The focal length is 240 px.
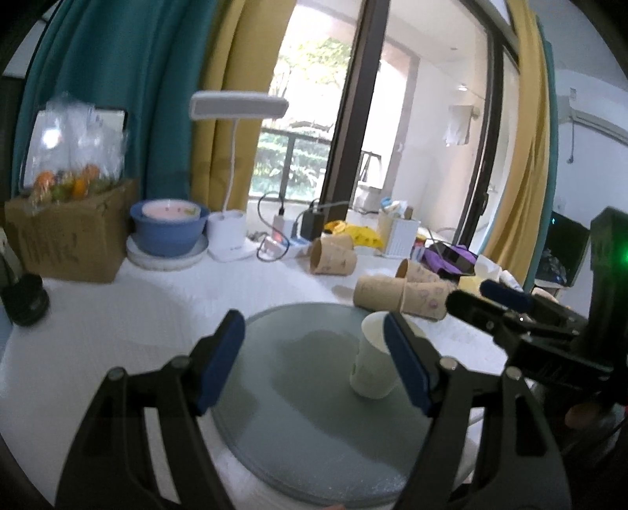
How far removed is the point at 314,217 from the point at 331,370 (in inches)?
15.09

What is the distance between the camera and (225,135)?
1.355 feet

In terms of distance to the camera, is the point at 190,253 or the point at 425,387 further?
the point at 190,253

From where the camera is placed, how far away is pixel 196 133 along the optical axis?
396 millimetres

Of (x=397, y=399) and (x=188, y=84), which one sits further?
(x=188, y=84)

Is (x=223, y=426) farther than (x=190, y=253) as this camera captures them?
No

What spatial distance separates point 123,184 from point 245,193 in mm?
273

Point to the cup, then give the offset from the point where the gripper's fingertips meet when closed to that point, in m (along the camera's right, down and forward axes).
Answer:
(371, 363), offset (0.055, 0.065, 0.072)

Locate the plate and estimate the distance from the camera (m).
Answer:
(298, 424), 0.186 m

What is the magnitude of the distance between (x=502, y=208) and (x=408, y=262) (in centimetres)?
106.8

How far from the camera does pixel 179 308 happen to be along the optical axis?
0.983 feet

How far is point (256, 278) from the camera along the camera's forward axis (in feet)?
1.40

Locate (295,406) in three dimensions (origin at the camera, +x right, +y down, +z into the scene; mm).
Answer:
(-17, 149, 205)

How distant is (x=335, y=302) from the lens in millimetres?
409

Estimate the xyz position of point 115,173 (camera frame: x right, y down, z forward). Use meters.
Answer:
(-0.375, -0.156, 0.325)

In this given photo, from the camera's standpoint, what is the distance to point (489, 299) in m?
0.18

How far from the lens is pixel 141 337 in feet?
0.74

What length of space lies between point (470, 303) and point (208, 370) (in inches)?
5.69

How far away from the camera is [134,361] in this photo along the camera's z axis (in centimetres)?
19.2
